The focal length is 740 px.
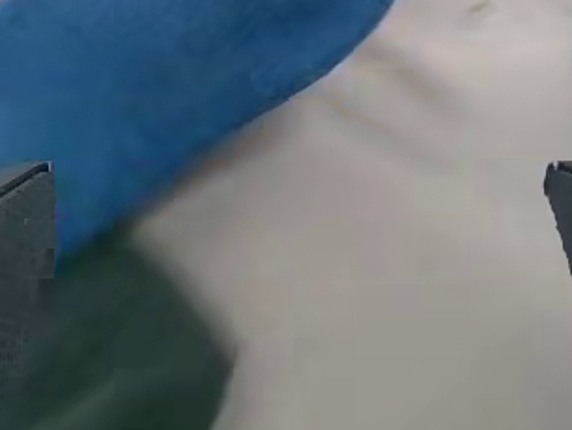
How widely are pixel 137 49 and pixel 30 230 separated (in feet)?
0.328

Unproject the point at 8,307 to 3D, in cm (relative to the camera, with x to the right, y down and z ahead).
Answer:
(-3.2, 1.0, 8.3)

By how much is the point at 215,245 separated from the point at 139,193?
23 mm

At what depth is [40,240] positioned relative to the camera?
9.6cm

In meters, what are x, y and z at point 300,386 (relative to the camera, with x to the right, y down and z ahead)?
(0.003, 0.037, 0.164)

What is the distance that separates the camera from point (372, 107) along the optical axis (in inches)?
8.72

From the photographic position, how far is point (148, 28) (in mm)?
182

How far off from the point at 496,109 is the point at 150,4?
109 mm

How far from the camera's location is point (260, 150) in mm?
208

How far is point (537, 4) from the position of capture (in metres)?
0.258

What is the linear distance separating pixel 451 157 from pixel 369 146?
23mm

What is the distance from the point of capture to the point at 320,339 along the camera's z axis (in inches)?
6.76

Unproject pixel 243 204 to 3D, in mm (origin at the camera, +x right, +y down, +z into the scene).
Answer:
(-11, -3, 195)

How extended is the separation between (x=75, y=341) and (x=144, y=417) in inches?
0.85

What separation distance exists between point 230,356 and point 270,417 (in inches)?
0.65

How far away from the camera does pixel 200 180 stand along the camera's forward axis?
7.85 inches

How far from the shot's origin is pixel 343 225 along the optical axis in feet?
0.632

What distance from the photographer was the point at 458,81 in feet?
0.758
